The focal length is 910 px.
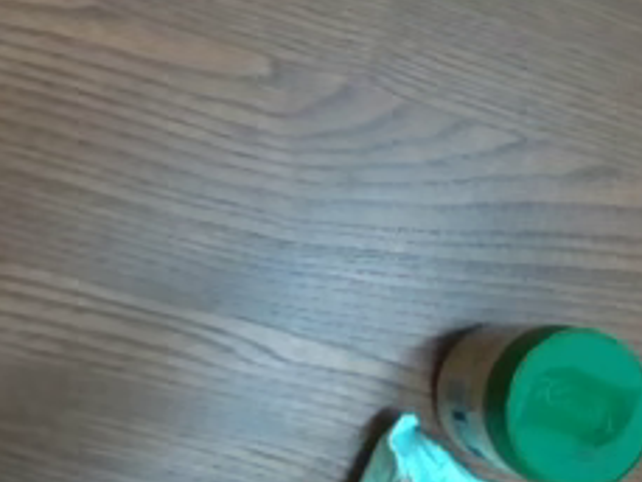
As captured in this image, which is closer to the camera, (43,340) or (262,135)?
(43,340)

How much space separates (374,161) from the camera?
1.438ft

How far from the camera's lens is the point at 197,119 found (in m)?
0.422

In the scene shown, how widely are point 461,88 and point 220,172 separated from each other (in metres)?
0.127

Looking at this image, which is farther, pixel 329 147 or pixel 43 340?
pixel 329 147

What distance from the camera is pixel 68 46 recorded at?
0.413 m

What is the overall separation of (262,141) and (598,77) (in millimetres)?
180

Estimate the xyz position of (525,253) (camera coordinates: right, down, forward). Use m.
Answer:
(0.102, 0.006, 0.451)

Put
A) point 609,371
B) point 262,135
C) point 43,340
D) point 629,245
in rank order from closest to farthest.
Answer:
point 609,371 < point 43,340 < point 262,135 < point 629,245

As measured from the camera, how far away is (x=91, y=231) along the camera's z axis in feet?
1.341

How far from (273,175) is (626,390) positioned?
0.602ft

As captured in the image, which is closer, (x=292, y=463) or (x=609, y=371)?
(x=609, y=371)

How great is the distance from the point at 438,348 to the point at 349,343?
0.044m

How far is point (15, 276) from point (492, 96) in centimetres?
24.1

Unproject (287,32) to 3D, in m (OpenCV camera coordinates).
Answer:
(-0.016, -0.099, 0.434)

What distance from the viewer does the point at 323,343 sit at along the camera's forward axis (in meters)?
0.426

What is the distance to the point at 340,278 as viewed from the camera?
1.413 ft

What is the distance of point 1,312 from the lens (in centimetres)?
39.8

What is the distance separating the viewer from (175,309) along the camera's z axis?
0.414m

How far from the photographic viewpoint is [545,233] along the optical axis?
454 mm

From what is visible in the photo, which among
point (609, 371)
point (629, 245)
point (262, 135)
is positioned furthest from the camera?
point (629, 245)

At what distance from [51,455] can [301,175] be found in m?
0.167

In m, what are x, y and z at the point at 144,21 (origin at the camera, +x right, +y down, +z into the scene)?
(-0.081, -0.101, 0.420)
